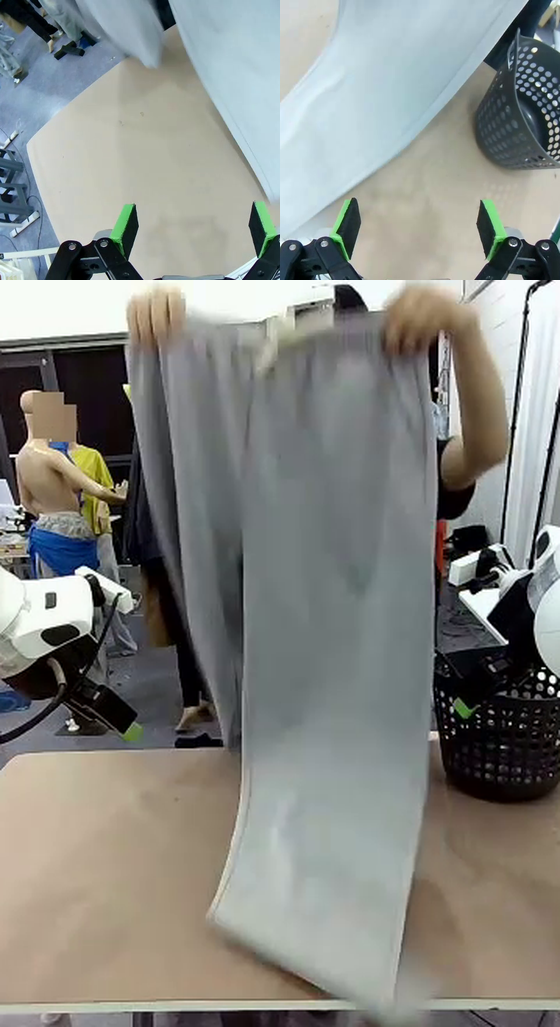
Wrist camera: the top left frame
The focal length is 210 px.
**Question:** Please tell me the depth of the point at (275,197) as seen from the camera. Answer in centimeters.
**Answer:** 33.9 cm.

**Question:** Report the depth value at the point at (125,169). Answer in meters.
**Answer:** 0.476 m.

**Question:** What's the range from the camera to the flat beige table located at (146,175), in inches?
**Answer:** 17.9 in.

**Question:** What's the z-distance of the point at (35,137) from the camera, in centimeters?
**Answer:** 62.3 cm.

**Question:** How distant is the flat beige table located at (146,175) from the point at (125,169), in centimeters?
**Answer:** 5.4 cm.

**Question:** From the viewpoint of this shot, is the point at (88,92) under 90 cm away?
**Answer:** Yep.

